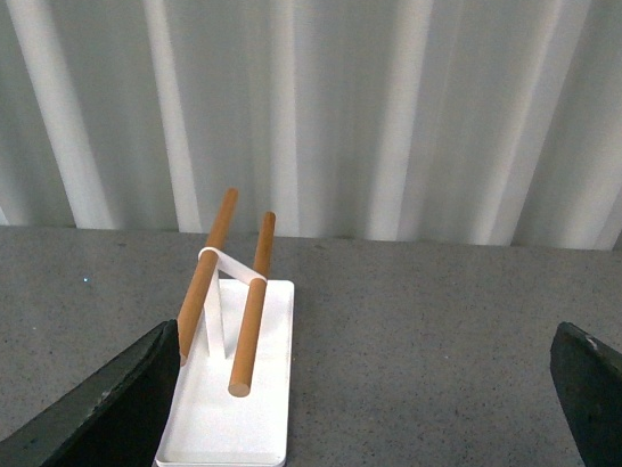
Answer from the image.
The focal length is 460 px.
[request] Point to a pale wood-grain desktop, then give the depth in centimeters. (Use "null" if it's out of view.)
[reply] null
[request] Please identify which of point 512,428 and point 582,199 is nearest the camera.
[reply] Point 512,428.
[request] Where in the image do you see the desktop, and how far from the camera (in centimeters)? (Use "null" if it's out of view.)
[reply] 434,363, 47 centimetres
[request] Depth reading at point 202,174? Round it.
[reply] 64 centimetres.
